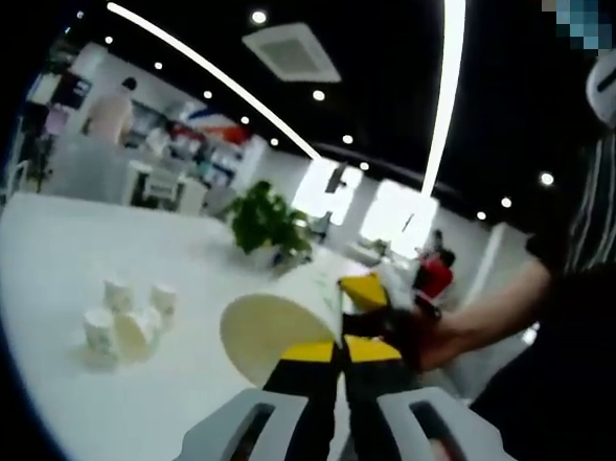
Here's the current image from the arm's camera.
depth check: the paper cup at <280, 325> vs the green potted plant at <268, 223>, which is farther green potted plant
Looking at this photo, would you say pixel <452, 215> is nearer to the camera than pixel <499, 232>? no
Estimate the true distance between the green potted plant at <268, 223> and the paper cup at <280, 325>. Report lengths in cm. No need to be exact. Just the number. 72
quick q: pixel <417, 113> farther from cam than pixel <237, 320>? yes
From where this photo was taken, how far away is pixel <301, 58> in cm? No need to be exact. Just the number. 187
